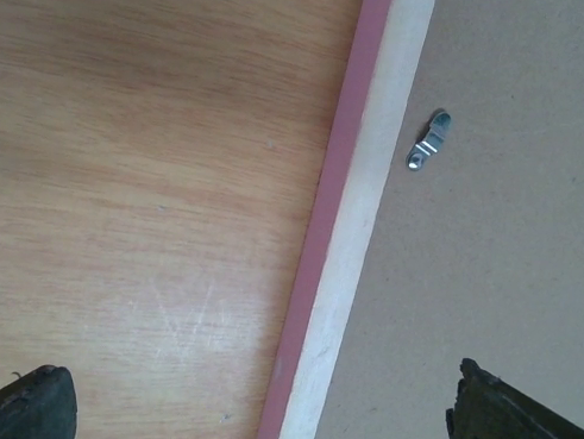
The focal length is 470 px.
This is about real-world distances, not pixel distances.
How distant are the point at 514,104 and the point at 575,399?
0.167m

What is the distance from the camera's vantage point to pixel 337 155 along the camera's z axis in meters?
0.162

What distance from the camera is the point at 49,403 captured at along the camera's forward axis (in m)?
0.081

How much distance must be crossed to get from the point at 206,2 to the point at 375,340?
0.145 meters

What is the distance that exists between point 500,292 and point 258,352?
0.114 meters

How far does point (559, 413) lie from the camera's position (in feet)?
0.833

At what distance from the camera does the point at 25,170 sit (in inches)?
5.44

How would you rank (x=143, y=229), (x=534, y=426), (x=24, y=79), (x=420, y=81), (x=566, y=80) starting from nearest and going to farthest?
(x=534, y=426), (x=24, y=79), (x=143, y=229), (x=420, y=81), (x=566, y=80)

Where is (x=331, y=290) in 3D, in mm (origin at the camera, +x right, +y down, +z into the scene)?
(13, 25, 163)

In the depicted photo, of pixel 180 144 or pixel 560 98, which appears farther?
pixel 560 98

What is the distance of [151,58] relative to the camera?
143 mm

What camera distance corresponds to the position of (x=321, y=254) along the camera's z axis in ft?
0.531

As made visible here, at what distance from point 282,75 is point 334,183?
0.133 ft

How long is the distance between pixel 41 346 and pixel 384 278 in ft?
0.432

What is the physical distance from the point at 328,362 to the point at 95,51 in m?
0.130

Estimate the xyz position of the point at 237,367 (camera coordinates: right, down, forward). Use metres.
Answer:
(-0.022, 0.058, 0.181)

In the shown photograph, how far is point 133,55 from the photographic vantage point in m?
0.140

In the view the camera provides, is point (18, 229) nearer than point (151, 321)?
Yes

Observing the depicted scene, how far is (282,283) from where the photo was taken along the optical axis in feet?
0.585

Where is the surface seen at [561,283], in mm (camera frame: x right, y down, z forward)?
(127, 31, 228)

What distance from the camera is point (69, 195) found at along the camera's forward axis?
0.474 ft

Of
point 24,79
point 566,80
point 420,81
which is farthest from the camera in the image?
point 566,80

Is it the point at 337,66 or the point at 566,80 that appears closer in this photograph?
the point at 337,66
